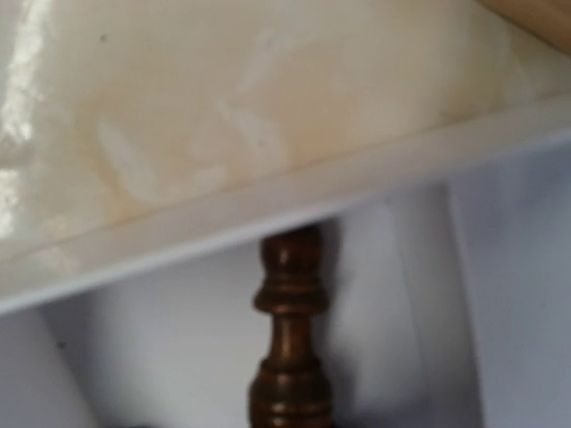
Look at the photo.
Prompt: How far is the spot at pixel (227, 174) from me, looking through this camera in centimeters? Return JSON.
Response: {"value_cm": 8.9}

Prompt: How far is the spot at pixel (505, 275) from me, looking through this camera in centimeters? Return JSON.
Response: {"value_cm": 9.7}

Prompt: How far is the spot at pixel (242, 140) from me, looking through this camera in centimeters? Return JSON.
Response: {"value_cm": 8.7}

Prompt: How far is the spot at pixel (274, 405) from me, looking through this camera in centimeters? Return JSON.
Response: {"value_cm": 8.2}

